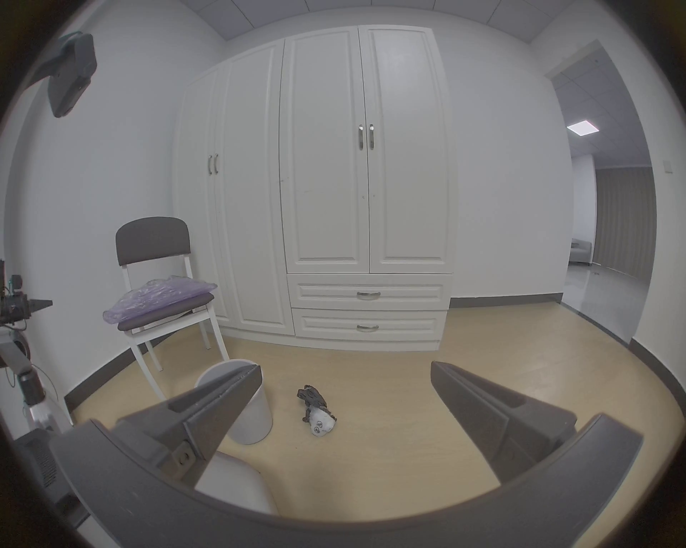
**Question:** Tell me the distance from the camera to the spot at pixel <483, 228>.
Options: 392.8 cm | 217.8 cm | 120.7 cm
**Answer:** 120.7 cm

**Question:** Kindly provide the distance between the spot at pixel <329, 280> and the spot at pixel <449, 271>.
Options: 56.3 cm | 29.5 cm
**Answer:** 56.3 cm

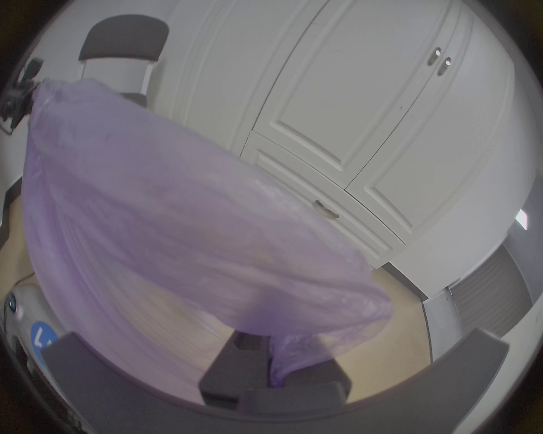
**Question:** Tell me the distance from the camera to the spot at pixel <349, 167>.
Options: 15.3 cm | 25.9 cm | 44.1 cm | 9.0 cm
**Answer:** 44.1 cm

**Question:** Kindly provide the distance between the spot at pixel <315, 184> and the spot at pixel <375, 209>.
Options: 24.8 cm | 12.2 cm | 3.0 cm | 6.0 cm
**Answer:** 24.8 cm

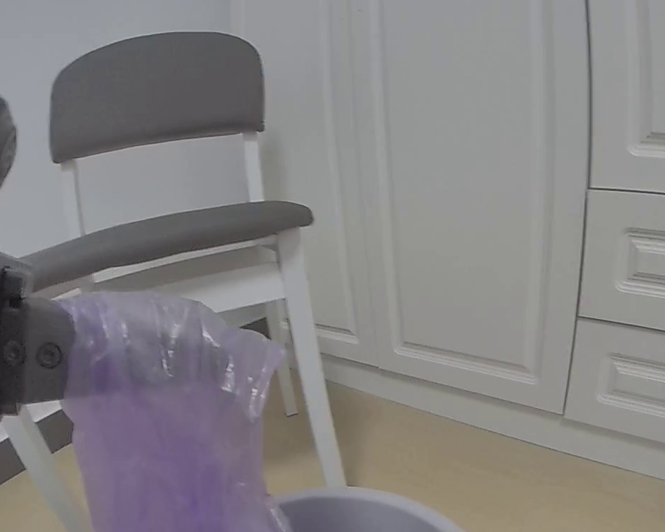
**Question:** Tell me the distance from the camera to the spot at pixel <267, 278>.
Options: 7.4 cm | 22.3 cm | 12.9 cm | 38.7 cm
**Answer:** 38.7 cm

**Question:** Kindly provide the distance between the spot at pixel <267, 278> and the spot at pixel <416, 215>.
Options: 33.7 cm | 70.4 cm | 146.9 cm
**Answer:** 33.7 cm

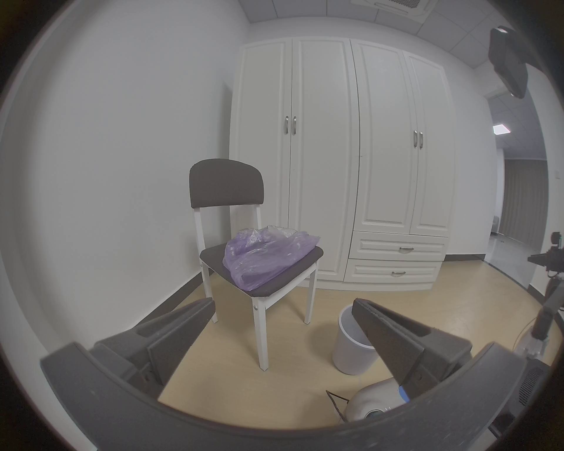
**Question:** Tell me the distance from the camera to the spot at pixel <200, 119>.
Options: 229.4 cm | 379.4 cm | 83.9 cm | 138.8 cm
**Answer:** 83.9 cm

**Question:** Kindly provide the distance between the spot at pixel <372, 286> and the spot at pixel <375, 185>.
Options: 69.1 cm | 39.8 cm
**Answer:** 69.1 cm

